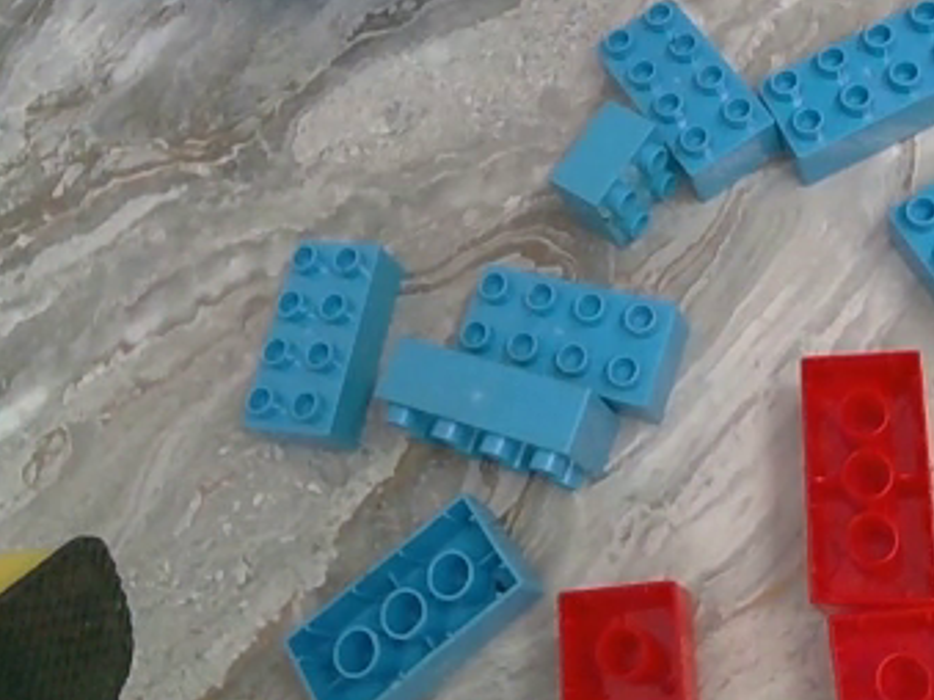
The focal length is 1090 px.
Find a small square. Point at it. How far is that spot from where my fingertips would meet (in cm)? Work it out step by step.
Where the fingertips would meet: pixel (637, 615), depth ≈ 9.3 cm
Small square: pixel (629, 632), depth ≈ 27.2 cm
Forward = object depth − fingertip depth = 27.2 − 9.3 = 17.9 cm
Right of the fingertips ≈ 0.1 cm
Down from the fingertips ≈ 7.2 cm
Total distance = √(forward² + right² + down²) = √(17.9² + 0.1² + 7.2²) = 19.3 cm
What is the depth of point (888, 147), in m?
0.338
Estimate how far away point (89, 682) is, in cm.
9.0
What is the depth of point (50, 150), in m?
0.436
